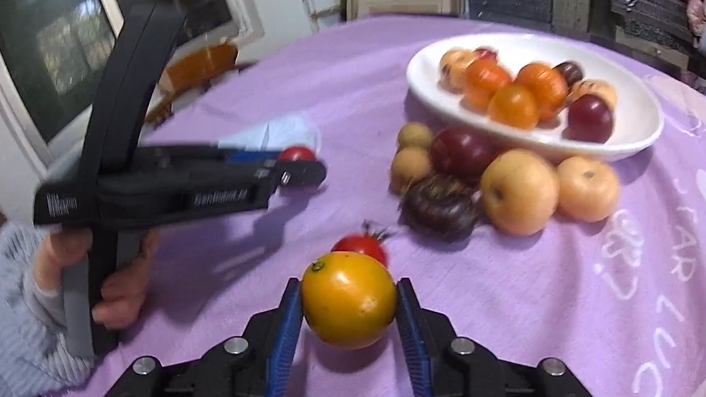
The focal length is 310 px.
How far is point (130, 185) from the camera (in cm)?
10.6
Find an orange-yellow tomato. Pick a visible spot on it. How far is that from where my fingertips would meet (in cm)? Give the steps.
Where the fingertips would meet: pixel (350, 296), depth ≈ 12.9 cm
Orange-yellow tomato: pixel (348, 307), depth ≈ 10.5 cm
Forward = object depth - fingertip depth = 10.5 - 12.9 = -2.4 cm
Right of the fingertips ≈ -0.1 cm
Down from the fingertips ≈ -0.3 cm
Straight-line distance = √(forward² + right² + down²) = √((-2.4)² + (-0.1)² + (-0.3)²) = 2.4 cm
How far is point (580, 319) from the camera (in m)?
0.113
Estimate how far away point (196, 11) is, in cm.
123.0
